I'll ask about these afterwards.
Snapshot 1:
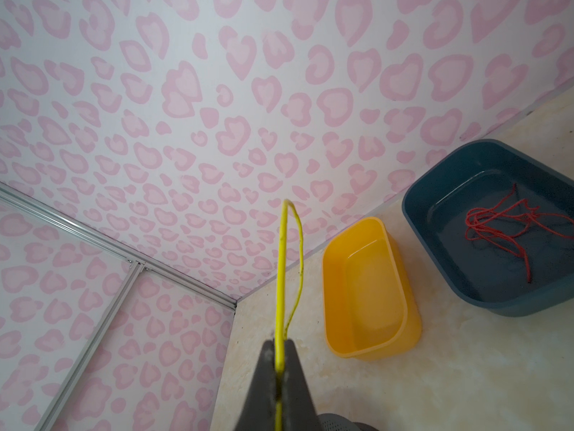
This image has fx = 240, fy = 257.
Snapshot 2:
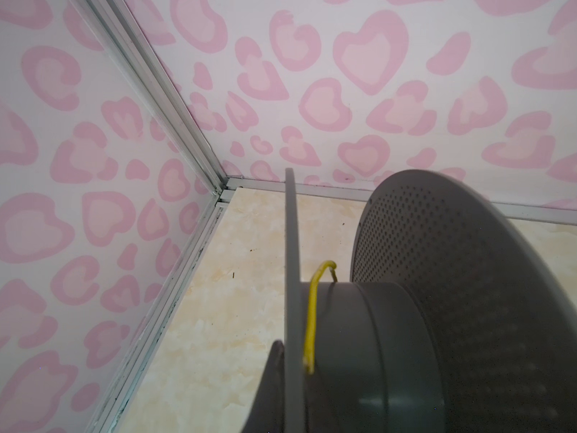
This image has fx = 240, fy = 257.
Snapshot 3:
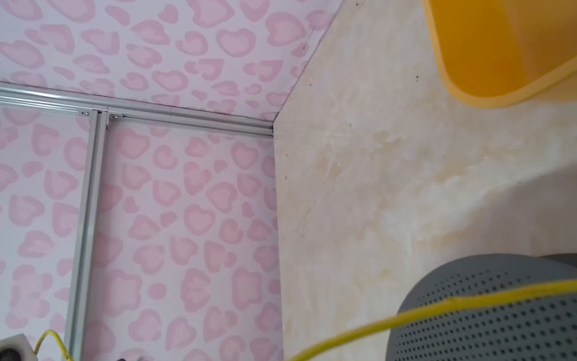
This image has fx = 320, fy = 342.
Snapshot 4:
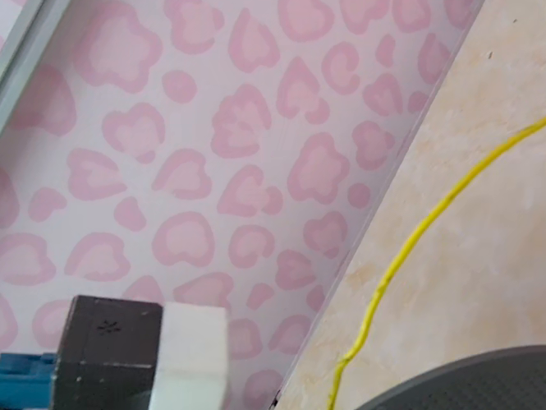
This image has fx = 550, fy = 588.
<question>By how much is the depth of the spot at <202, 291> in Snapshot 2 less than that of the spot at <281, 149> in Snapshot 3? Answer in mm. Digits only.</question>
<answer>348</answer>
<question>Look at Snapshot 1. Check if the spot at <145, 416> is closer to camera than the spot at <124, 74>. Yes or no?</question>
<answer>No.</answer>
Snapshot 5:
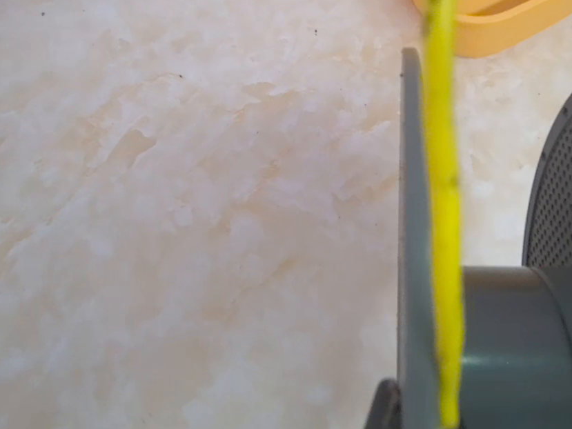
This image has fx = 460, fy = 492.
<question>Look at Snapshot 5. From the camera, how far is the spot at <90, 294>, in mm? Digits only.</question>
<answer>407</answer>
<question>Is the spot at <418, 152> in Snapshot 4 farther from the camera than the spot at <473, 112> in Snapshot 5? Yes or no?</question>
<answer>Yes.</answer>
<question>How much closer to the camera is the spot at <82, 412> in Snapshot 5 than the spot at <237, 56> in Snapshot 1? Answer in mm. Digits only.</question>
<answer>61</answer>
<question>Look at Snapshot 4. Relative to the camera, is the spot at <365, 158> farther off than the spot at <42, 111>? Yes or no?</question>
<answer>Yes.</answer>
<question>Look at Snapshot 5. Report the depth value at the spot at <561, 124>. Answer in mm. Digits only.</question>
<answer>139</answer>
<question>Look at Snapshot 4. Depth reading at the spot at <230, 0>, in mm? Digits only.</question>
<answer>664</answer>
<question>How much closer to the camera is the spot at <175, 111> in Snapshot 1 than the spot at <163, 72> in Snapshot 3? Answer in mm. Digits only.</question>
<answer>135</answer>
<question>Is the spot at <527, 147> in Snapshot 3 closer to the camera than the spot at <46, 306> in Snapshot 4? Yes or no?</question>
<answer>Yes.</answer>
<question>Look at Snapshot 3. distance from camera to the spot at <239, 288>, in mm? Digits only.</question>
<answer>717</answer>
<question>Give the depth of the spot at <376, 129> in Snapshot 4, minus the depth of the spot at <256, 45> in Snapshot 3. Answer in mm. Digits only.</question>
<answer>136</answer>
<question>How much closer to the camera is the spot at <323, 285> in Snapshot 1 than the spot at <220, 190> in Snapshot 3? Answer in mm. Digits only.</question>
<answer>257</answer>
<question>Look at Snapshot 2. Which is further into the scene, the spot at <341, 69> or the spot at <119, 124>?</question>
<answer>spot at <119, 124></answer>
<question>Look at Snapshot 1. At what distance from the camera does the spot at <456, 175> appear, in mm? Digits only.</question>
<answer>445</answer>
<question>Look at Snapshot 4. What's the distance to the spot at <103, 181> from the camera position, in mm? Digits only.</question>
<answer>675</answer>
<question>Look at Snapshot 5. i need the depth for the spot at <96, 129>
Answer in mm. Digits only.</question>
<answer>450</answer>
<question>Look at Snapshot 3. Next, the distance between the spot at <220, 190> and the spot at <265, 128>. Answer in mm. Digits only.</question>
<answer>192</answer>
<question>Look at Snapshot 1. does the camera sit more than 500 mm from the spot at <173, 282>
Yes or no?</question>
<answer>Yes.</answer>
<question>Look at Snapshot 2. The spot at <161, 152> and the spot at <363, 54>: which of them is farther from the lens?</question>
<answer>spot at <161, 152></answer>
